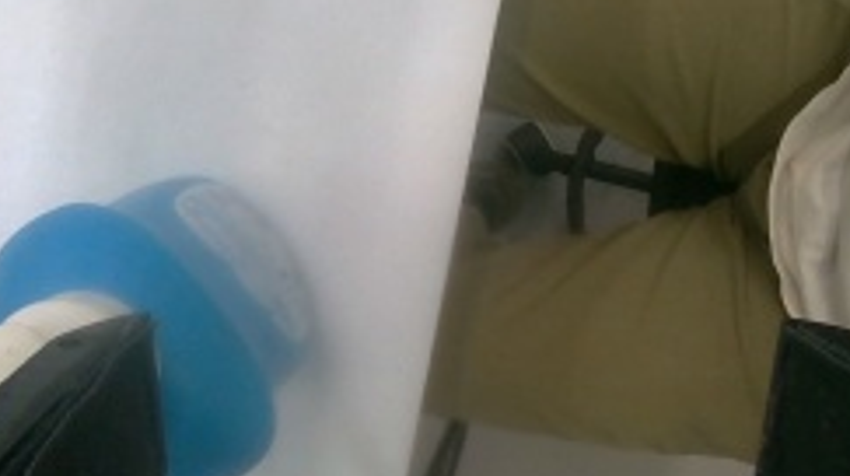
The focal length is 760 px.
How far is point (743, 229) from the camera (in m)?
0.50
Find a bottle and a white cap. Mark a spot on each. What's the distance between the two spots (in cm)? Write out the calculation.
Bottle: pixel (176, 253), depth ≈ 18.6 cm
White cap: pixel (22, 327), depth ≈ 14.1 cm
Difference in the image plane ≈ 2.3 cm
Depth difference = 18.6 − 14.1 = 4.5 cm
Total distance = √(difference in the image plane² + depth difference²) = √(2.3² + 4.5²) = 5.1 cm
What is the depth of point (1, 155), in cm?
33.0
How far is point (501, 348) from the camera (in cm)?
50.4
